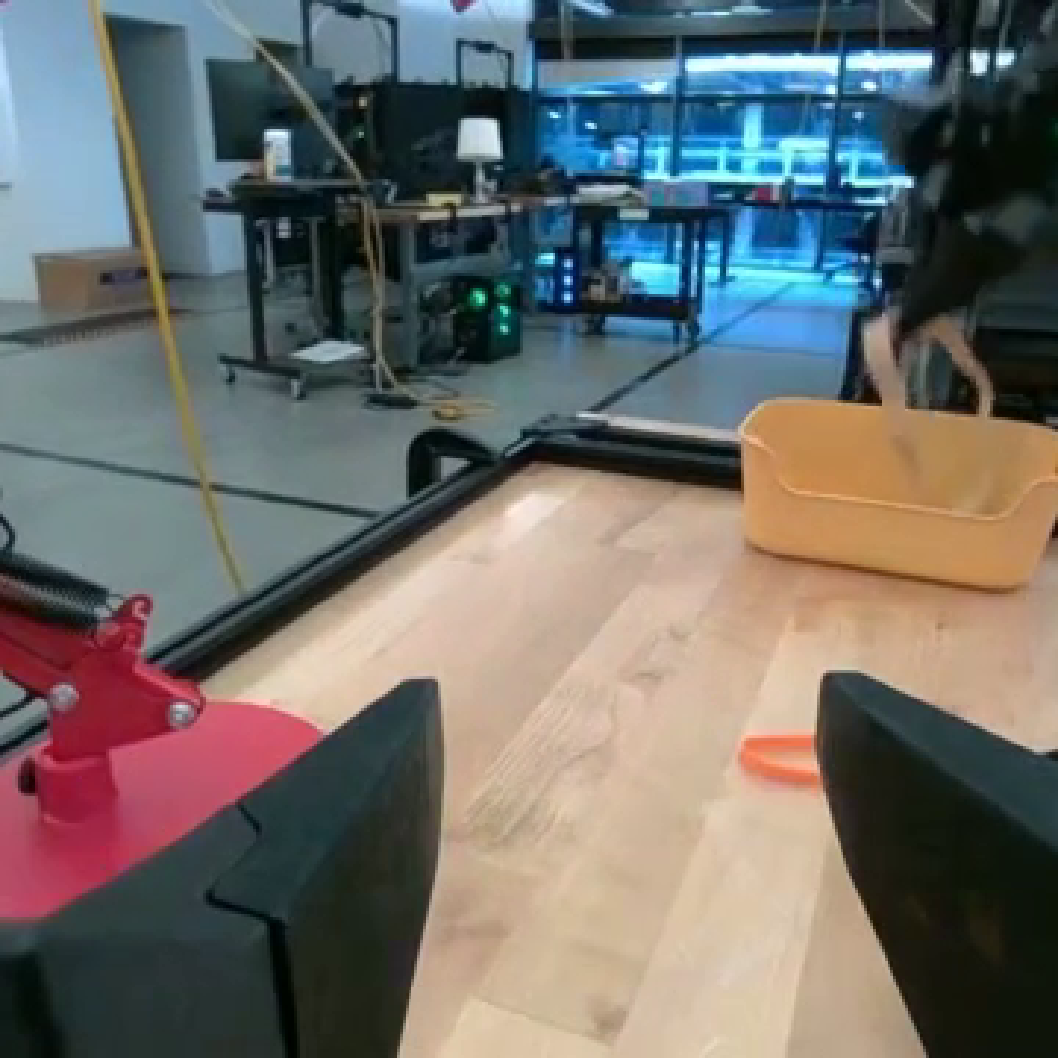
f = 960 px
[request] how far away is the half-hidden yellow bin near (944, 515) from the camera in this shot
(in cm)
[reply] 57.1 cm
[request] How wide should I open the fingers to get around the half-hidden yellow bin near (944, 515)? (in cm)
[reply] 18.5 cm
